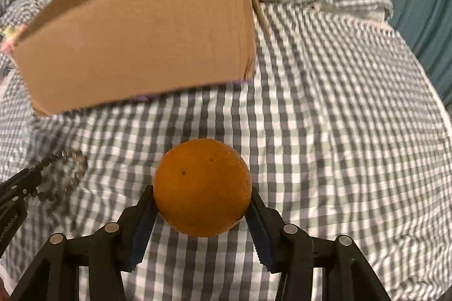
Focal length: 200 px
<question>What's the z-distance of the cardboard box at (163,19) from the camera? [cm] Number only.</question>
<answer>15.6</answer>
<question>Does the orange at (202,180) fit in 8 cm of space side to side? Answer yes or no.</question>
<answer>Yes.</answer>
<question>Find the distance between the orange at (202,180) and the cardboard box at (163,19). [cm] Number only.</question>
<answer>14.8</answer>
